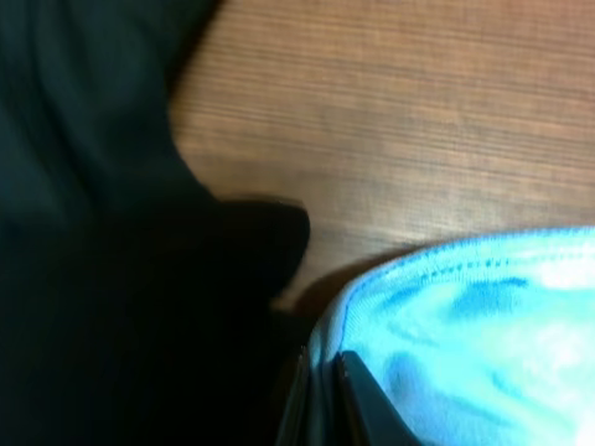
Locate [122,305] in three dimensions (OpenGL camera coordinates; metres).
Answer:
(-0.054, -0.025, -0.128)

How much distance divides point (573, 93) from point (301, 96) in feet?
0.296

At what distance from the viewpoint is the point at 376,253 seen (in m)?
0.124

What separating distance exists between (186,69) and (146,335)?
8.7 cm

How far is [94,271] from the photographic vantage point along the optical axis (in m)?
0.130

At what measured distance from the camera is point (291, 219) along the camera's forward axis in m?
0.127

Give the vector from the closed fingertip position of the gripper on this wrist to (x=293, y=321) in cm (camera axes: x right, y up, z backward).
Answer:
(-0.7, 0.4, -2.7)

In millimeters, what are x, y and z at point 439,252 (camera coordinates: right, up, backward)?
(40, -8, -112)

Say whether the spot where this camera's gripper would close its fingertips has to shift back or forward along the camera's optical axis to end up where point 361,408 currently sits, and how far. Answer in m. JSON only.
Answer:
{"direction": "back", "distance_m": 0.032}

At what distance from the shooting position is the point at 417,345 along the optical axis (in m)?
0.113

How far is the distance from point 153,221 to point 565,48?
14.8cm

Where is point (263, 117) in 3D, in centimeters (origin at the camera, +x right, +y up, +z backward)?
(-1.1, 3.5, -13.3)

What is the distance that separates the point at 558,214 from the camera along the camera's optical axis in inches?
4.80

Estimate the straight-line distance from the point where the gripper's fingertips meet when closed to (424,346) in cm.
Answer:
3.5

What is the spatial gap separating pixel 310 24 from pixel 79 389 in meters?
0.138

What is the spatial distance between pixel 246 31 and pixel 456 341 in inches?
4.72

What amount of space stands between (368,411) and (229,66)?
11.6cm

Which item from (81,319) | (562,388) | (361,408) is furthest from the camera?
(81,319)

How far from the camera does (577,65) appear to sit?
12.8cm

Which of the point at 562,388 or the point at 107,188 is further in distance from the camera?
the point at 107,188

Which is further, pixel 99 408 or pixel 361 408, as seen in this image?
pixel 99 408

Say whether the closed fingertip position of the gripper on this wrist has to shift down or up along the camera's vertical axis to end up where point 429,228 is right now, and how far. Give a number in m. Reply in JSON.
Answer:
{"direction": "up", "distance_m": 0.032}

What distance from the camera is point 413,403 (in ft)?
0.365

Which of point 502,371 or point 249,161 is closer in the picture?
point 502,371

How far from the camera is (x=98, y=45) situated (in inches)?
5.29

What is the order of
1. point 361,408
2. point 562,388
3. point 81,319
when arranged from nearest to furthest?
point 361,408 < point 562,388 < point 81,319

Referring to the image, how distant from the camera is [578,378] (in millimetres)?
106
